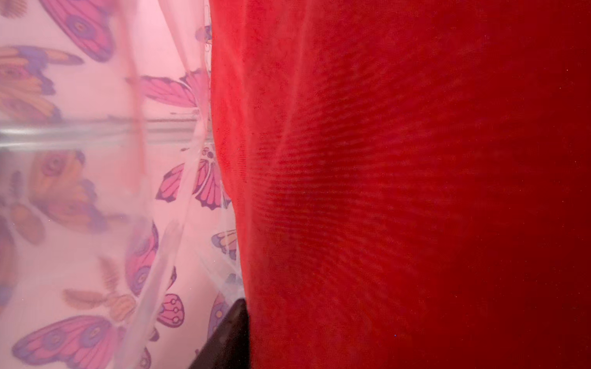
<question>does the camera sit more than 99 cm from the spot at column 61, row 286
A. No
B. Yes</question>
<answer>A</answer>
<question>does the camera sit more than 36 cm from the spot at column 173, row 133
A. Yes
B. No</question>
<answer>A</answer>
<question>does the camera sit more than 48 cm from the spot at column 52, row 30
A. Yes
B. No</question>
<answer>B</answer>
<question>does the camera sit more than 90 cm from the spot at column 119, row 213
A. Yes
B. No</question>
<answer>B</answer>
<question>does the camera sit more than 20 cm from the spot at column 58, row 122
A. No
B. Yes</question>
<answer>B</answer>
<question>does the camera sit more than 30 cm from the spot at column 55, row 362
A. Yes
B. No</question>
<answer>A</answer>
